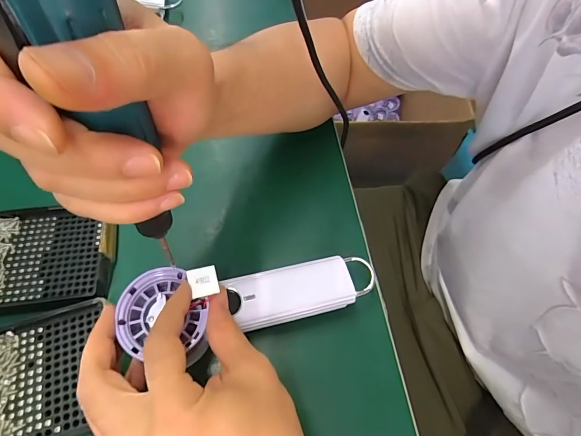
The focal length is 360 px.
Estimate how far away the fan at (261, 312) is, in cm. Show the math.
Endpoints: (116, 304), (373, 287)
True size ≈ 19.1 cm
Size in the image = √((373 − 116)² + (304 − 287)²) = 258 px
Distance from the camera = focal length × true size / size in the image = 360 × 19.1 / 258 = 26.7 cm
